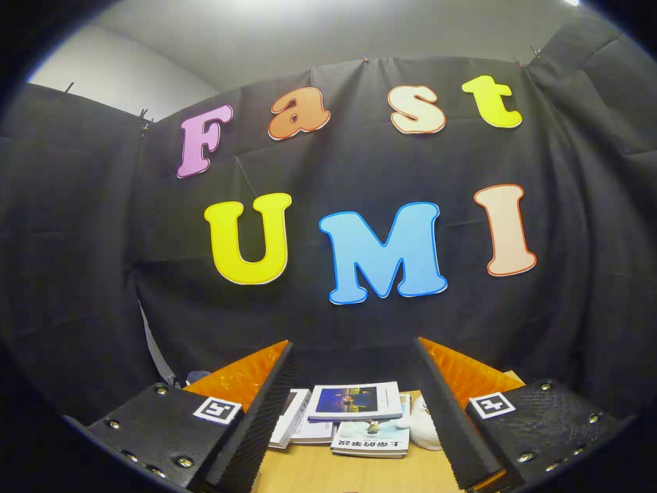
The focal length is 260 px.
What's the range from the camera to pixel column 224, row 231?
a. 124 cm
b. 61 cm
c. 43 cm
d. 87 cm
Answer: d
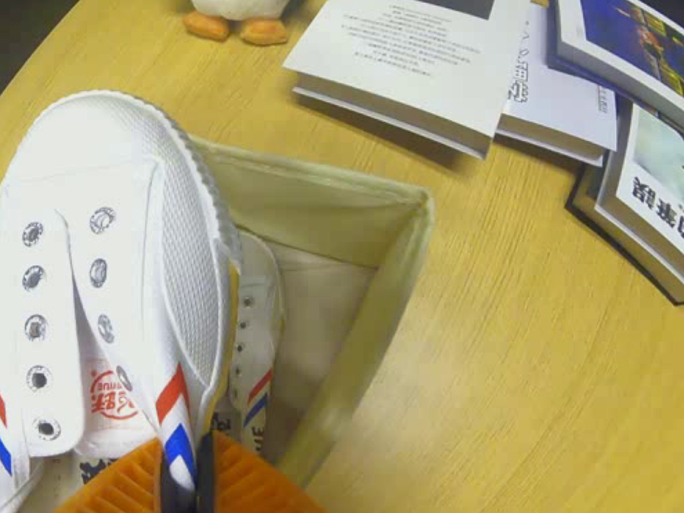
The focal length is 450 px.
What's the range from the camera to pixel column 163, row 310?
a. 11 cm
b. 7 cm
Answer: a
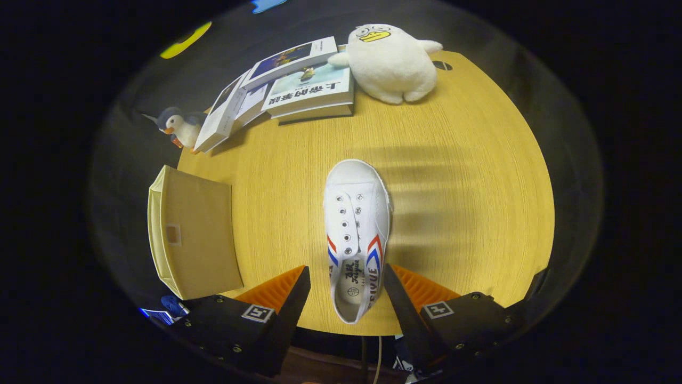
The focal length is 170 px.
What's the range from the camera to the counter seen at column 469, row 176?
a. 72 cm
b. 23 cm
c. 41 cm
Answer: b
